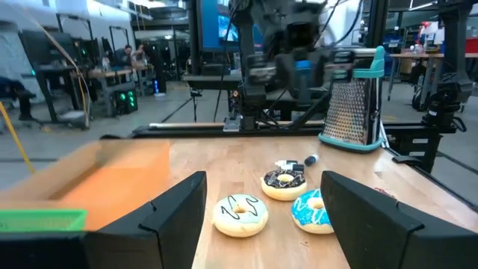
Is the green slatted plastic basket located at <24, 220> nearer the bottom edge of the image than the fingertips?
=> yes
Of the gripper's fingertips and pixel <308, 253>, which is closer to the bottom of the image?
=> pixel <308, 253>
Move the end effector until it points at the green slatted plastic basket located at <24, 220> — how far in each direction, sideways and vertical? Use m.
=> left 0.302 m / down 0.160 m
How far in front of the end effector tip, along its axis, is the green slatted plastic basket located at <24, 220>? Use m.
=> 0.167 m
